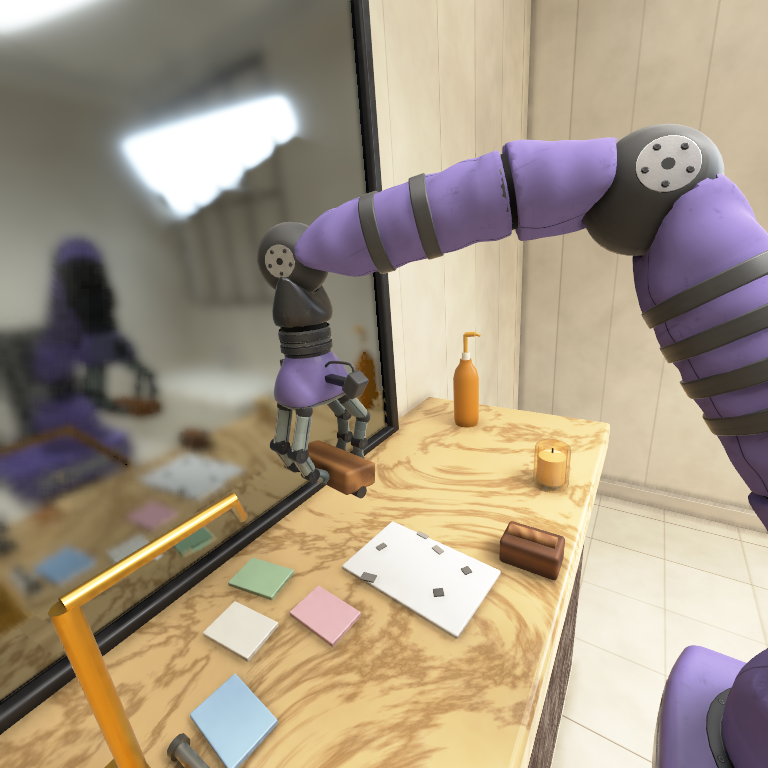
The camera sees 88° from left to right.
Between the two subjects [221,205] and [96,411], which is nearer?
[96,411]

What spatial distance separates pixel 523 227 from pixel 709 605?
197.6 cm

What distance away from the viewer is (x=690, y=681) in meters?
0.421

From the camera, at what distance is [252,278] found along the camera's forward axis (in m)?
0.702

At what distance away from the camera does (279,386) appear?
439 millimetres

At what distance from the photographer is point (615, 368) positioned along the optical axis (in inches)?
82.05

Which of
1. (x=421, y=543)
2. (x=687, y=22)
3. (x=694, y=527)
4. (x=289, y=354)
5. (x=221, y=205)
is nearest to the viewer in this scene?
(x=289, y=354)

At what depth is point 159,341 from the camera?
581 mm

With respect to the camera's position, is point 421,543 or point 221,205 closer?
point 221,205

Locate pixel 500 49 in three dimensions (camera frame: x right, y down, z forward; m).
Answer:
(0.462, -1.327, 1.575)

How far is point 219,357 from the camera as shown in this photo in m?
0.666

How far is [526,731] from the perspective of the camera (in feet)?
1.412

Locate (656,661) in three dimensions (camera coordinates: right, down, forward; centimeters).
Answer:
(95.2, 97.0, 138.7)

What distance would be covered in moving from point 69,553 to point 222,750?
1.004 ft

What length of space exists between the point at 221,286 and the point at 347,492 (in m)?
0.410

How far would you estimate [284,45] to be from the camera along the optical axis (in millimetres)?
702

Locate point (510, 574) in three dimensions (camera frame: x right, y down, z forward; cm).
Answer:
(20.1, 30.2, 63.0)

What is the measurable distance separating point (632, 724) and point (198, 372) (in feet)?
5.274

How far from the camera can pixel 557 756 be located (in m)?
1.156

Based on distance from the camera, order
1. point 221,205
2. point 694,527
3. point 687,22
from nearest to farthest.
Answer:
point 221,205, point 687,22, point 694,527

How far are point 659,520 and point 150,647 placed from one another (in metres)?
2.331

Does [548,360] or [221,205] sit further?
[548,360]

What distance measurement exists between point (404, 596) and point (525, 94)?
87.84 inches
